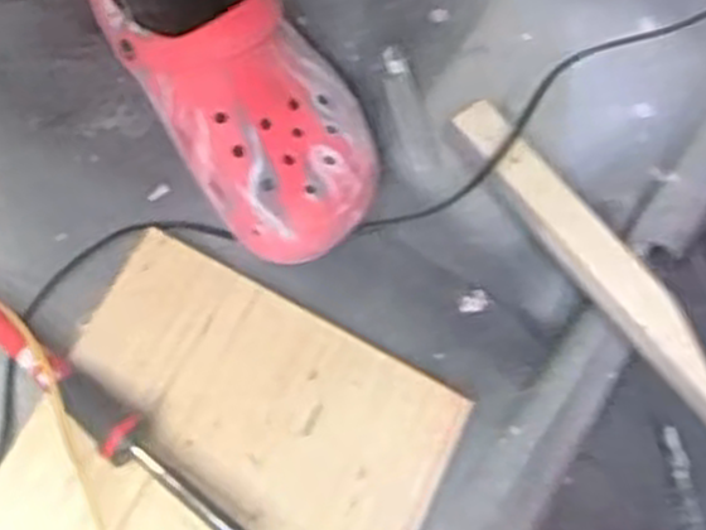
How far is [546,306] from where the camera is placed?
66.3 cm

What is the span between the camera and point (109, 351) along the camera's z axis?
22.36 inches

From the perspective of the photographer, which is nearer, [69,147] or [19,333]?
[19,333]

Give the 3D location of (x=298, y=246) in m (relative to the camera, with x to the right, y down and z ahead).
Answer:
(-0.034, -0.011, 0.592)

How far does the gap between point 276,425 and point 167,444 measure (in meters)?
0.06

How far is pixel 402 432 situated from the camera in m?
0.59

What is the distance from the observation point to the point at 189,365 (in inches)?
22.85

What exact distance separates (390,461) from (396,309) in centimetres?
9.5

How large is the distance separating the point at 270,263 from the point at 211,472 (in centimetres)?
13.0

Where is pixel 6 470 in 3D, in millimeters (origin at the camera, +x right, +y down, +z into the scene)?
(-189, 114, 538)

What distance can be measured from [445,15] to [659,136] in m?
0.16

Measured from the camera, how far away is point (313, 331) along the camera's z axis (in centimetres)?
60.0

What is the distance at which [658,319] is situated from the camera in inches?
24.72

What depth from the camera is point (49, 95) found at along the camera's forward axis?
0.64 metres

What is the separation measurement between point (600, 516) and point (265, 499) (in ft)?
0.58

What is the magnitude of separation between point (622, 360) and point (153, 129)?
0.31 metres

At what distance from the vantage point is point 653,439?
621 mm

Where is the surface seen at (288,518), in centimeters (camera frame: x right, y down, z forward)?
(-3.9, 13.4, 56.4)

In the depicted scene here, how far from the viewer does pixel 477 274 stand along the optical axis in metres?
0.66

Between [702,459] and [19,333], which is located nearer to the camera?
[19,333]
